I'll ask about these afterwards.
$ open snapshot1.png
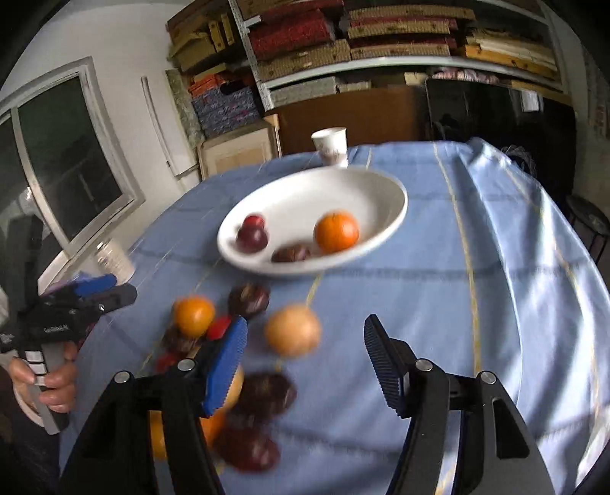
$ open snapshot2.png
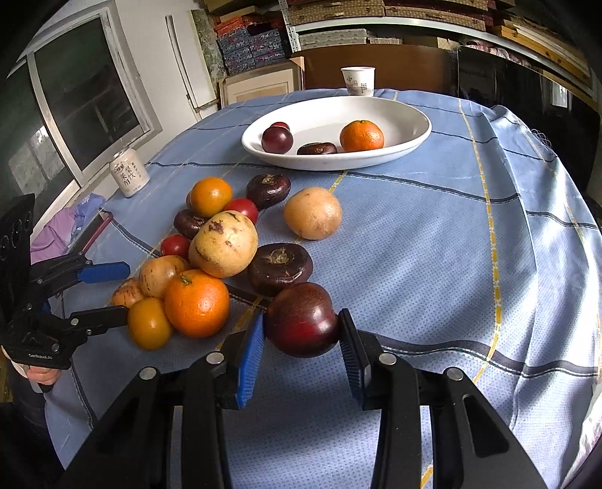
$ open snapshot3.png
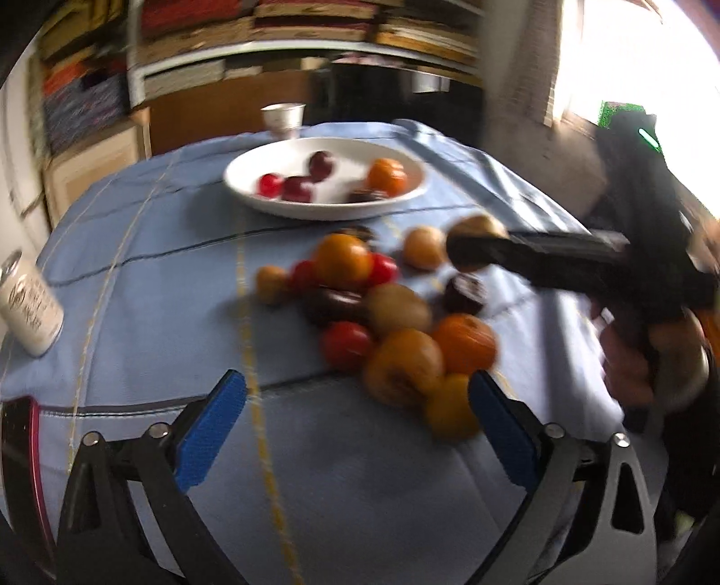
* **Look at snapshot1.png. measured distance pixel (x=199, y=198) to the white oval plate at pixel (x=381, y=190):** 48.9 cm
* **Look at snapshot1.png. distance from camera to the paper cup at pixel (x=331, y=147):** 44.0 cm
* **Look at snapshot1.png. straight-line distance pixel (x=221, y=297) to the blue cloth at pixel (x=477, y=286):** 27.5 cm
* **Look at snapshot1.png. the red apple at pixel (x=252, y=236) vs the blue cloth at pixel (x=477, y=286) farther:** The red apple
